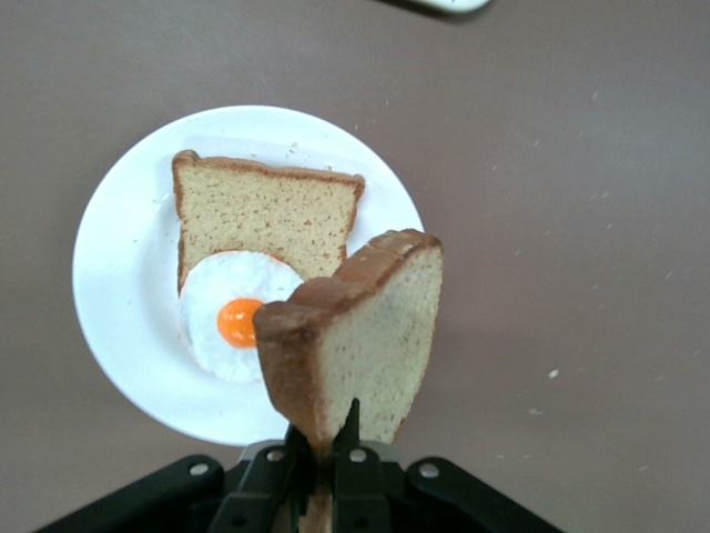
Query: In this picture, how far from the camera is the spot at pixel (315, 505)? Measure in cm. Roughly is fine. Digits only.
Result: 12
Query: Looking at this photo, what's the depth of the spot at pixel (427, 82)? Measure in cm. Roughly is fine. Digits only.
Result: 31
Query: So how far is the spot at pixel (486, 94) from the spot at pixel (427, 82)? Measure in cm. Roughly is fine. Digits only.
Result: 5
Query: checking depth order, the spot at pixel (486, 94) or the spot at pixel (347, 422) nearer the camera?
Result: spot at pixel (347, 422)
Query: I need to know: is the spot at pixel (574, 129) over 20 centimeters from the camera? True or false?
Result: True.
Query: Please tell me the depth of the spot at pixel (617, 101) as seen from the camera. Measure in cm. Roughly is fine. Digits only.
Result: 33
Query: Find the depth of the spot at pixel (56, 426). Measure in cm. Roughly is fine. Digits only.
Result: 31
